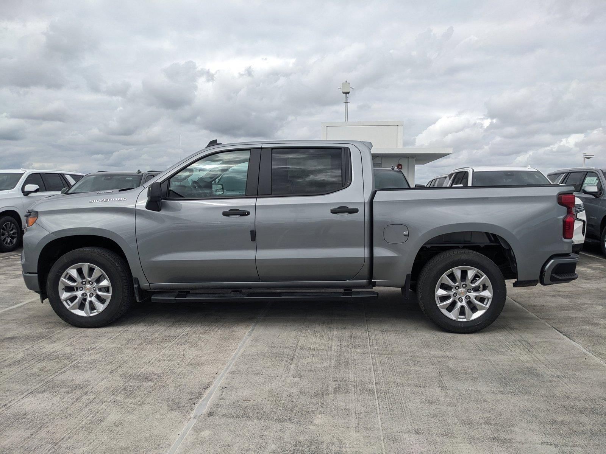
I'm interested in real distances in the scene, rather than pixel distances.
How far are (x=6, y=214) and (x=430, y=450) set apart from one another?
12.2 metres

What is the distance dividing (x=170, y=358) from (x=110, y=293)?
1.30 metres

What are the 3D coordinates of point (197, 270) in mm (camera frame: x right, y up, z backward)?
(-1101, -451, -5184)

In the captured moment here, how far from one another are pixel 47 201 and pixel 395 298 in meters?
4.46

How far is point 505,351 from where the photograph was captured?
181 inches

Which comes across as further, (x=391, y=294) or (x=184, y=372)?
(x=391, y=294)

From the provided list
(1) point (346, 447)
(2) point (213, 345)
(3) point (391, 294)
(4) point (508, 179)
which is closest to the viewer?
(1) point (346, 447)

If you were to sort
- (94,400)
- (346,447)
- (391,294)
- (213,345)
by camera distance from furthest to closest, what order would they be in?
1. (391,294)
2. (213,345)
3. (94,400)
4. (346,447)

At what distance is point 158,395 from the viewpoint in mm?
3650

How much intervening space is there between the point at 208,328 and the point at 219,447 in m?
2.47

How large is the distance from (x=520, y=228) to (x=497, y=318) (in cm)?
104

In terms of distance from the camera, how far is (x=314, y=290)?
531 centimetres

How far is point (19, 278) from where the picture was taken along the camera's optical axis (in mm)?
8508

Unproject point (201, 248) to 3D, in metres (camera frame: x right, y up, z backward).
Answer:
(-1.05, -0.22, -5.15)

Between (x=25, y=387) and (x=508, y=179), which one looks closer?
(x=25, y=387)

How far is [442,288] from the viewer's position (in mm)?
5066

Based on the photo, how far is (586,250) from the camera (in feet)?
38.2

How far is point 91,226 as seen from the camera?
17.2 feet

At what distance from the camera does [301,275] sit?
16.9 ft

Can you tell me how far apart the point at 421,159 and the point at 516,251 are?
26748mm

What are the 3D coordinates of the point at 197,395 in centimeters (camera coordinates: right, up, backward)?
(-77, -123, -362)

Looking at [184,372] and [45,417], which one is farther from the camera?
[184,372]

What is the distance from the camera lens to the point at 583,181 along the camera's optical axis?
11.3 m
